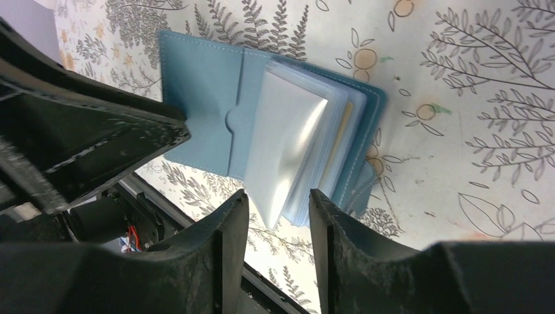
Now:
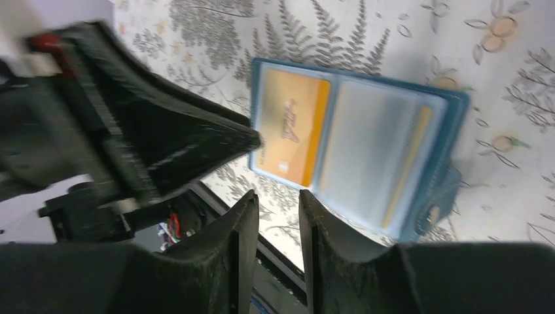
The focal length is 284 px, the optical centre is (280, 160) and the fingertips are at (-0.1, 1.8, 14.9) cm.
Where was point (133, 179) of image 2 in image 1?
[30, 183]
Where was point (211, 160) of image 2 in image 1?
[131, 157]
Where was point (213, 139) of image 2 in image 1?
[128, 134]
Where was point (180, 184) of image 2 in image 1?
[94, 187]
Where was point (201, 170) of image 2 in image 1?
[120, 169]
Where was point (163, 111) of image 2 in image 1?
[55, 106]
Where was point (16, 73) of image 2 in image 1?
out of view
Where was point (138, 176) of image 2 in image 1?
[36, 177]
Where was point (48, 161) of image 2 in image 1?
out of view
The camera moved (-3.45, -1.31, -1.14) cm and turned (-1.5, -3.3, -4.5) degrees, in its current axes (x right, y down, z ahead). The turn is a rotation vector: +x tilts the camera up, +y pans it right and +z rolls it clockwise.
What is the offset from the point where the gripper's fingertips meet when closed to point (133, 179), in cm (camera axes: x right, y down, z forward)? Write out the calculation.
Match in image 1: (30, 183)
Lens distortion: small
Without the rotation = (30, 183) rotated by (1.5, 3.3, 4.5) degrees = (57, 157)
Disparity in x = 57 − 133 = -76 px
Pixels from centre = 57 − 280 = -223 px
Depth = (focal length × move right − pixels from centre × move ahead) / disparity = (284 × (-3.45) − (-223) × (-1.14)) / (-76) = (-979.8 − 254.22) / (-76) = -1234.02 / (-76) = 16.2 cm
Right of the camera = (x − centre x) × depth / focal length = (133 − 280) × 16.2 / 284 = -8.4 cm
Down from the camera = (y − centre y) × depth / focal length = (179 − 160) × 16.2 / 284 = 1.1 cm
From the fingertips = (right, down, depth) − fingertips = (-8.4, 1.1, 16.2) − (-0.1, 1.8, 14.9) = (-8.3, -0.7, 1.3) cm
Would the fingertips close on that exact spot? no
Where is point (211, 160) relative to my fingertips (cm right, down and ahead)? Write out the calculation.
Match in image 1: (131, 157)
Lens distortion: small
Without the rotation = (131, 157) rotated by (1.5, 3.3, 4.5) degrees = (152, 139)
Disparity in x = 152 − 211 = -59 px
Pixels from centre = 152 − 280 = -128 px
Depth = (focal length × move right − pixels from centre × move ahead) / disparity = (284 × (-3.45) − (-128) × (-1.14)) / (-59) = (-979.8 − 145.92) / (-59) = -1125.72 / (-59) = 19.1 cm
Right of the camera = (x − centre x) × depth / focal length = (211 − 280) × 19.1 / 284 = -4.6 cm
Down from the camera = (y − centre y) × depth / focal length = (160 − 160) × 19.1 / 284 = 0.0 cm
From the fingertips = (right, down, depth) − fingertips = (-4.6, 0.0, 19.1) − (-0.1, 1.8, 14.9) = (-4.5, -1.8, 4.2) cm
Would the fingertips close on that exact spot? no
